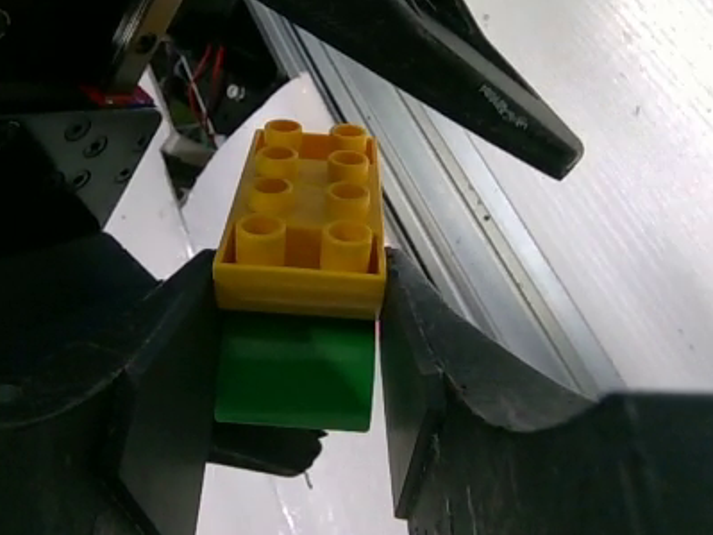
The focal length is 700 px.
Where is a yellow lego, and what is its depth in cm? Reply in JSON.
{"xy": [302, 242], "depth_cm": 13.5}
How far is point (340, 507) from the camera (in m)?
0.386
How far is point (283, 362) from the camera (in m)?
0.134
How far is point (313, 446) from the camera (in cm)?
16.1
